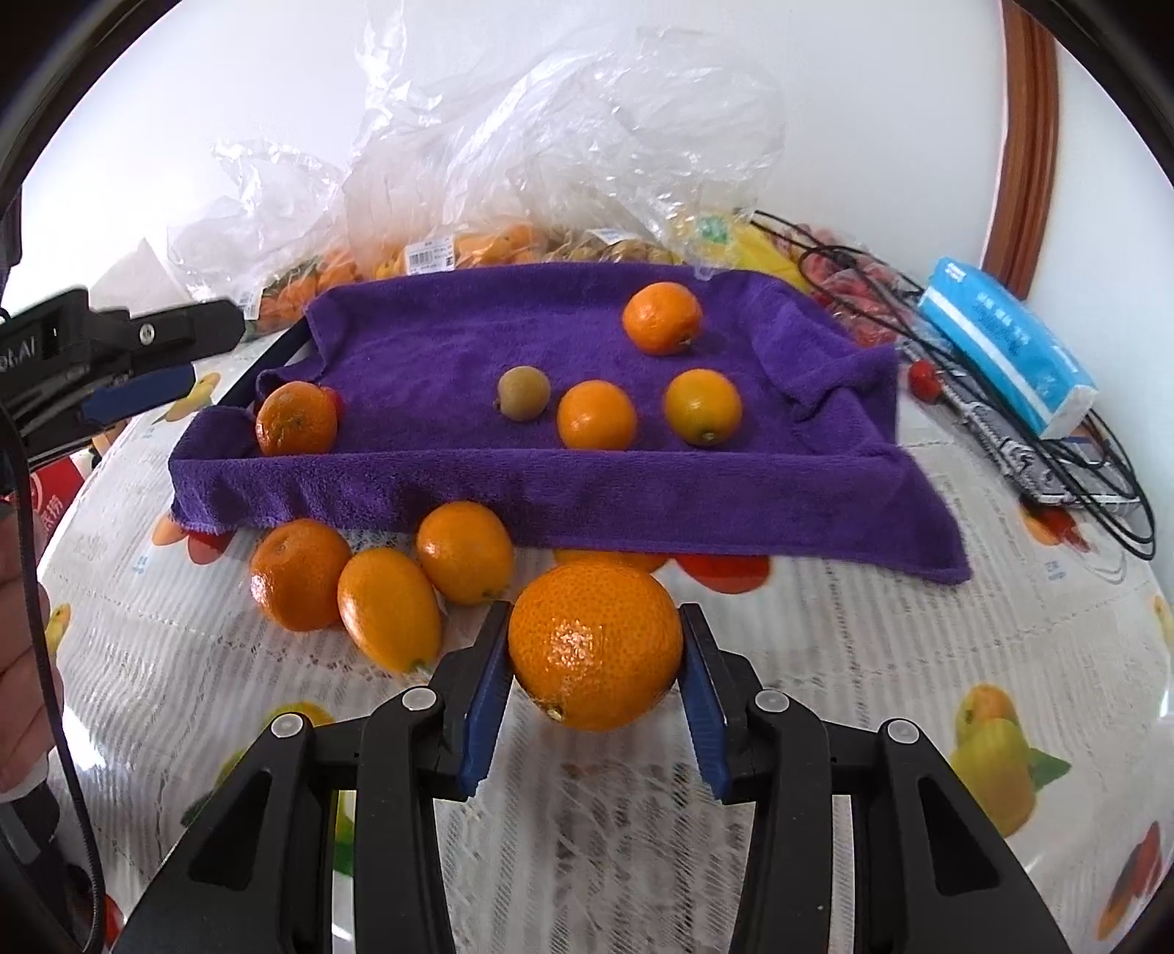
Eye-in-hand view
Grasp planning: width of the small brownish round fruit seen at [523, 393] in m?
around 0.025 metres
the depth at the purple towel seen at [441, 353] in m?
around 0.258 metres
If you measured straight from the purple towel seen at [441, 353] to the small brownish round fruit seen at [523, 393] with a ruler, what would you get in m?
around 0.097 metres
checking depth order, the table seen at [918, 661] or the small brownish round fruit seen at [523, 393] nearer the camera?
the table
